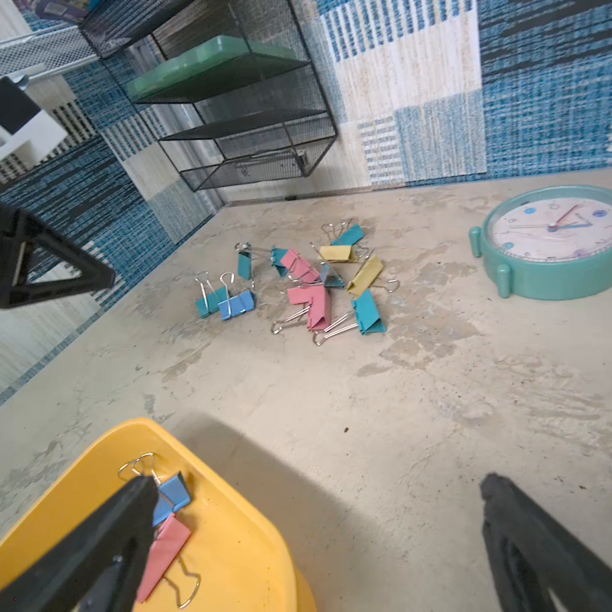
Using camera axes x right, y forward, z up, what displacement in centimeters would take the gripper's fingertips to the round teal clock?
[21.9, 22.1, 10.4]
